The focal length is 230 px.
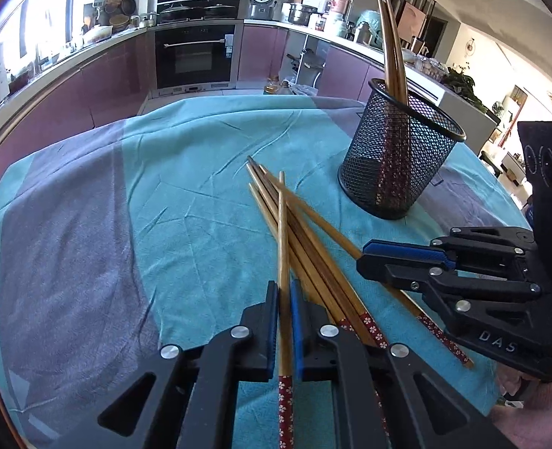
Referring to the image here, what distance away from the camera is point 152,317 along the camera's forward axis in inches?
3.96

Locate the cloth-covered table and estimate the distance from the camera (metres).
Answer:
(95, 220), 0.127 metres

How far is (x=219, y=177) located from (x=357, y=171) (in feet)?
0.352

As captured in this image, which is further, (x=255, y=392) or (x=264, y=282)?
(x=264, y=282)

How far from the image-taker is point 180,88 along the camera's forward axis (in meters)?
1.762

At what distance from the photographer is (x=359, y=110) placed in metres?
0.296

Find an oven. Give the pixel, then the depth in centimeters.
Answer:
(195,53), 153.0 centimeters

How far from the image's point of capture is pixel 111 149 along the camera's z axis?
16.1 cm

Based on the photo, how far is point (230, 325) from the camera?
0.107 metres

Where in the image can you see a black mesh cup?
(399, 157)

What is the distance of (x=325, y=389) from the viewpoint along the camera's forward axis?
91 mm

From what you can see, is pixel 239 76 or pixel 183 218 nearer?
pixel 183 218

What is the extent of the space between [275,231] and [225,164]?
7.7cm

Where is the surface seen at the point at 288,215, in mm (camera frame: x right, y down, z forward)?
(8, -6, 150)

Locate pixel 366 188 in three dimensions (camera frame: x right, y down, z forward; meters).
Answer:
(0.070, -0.028, 0.165)

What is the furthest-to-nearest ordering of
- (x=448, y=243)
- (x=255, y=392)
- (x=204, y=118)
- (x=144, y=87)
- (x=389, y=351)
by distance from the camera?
(x=144, y=87) → (x=204, y=118) → (x=448, y=243) → (x=255, y=392) → (x=389, y=351)

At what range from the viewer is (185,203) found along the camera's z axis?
15.0 cm

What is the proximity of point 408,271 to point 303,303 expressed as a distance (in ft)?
0.183

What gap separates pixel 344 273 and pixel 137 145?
0.198 m

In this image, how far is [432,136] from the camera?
11.0cm
